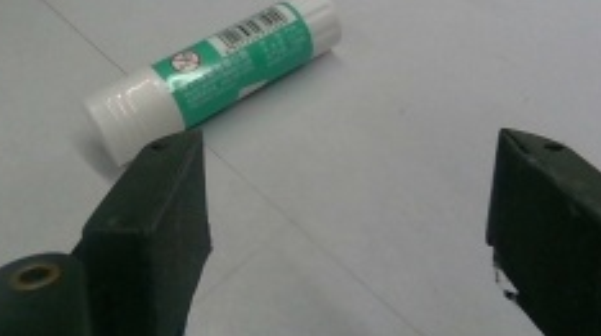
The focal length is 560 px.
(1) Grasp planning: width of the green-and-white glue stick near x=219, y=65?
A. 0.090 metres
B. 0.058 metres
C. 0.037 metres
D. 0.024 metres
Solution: D
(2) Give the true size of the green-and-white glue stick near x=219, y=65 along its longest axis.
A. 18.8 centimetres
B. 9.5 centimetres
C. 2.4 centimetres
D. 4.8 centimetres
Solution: B
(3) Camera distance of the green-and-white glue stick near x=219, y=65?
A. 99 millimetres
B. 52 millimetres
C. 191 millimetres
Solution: C
